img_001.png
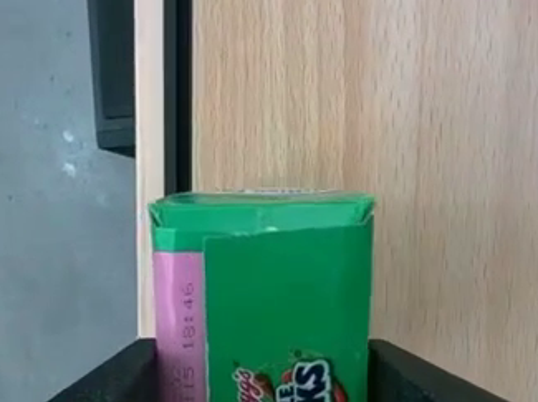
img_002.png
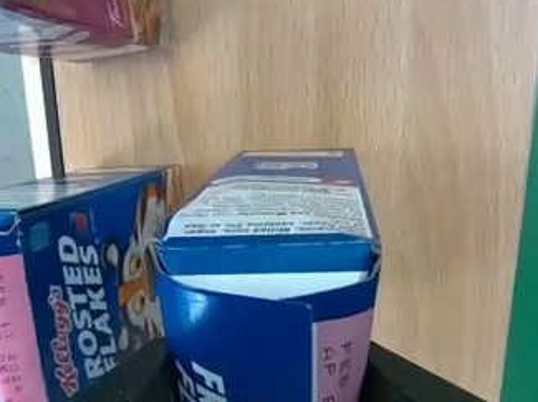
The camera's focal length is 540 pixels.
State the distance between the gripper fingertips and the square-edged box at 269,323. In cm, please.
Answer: 2.8 centimetres.
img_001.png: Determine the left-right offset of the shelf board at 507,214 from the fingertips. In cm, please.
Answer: Right 9.4 centimetres.
